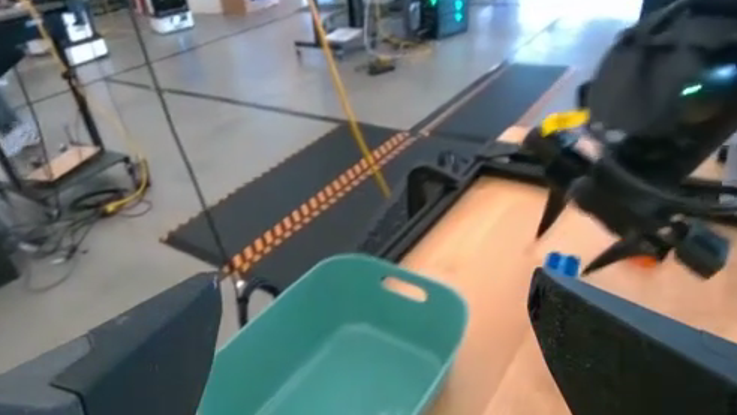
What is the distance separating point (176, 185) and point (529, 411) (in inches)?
98.57

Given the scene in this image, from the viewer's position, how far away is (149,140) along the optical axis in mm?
3159

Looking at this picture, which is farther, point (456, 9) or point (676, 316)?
point (456, 9)

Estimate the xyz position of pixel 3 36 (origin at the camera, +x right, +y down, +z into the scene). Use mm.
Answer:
(-1576, -739, 1968)

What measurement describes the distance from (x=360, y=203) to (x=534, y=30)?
3.322 m

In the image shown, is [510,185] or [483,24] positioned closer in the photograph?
[510,185]

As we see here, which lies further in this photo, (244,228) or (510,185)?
(244,228)

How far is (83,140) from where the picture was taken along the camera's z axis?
298.0cm

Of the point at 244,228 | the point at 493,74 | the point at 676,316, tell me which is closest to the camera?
the point at 676,316

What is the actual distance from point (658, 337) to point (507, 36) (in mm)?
4951

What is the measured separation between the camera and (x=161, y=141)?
3.121m

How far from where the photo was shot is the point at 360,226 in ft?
6.943

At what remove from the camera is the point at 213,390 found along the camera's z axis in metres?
0.355

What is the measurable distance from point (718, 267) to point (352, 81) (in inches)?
145.89

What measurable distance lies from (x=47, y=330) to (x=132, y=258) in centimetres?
44.6

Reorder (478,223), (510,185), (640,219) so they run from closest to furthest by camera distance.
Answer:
(640,219) < (478,223) < (510,185)

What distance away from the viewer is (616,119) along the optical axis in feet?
1.108

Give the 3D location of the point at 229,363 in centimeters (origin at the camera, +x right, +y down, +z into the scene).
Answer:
(-10.8, 12.1, 36.7)

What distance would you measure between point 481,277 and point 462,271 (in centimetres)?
2.2

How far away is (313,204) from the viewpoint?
2.307 metres

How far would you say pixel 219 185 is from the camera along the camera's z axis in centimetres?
255.0

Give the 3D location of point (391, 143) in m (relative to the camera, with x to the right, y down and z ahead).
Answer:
(0.127, -0.373, 2.857)

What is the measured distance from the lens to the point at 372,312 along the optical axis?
0.465m
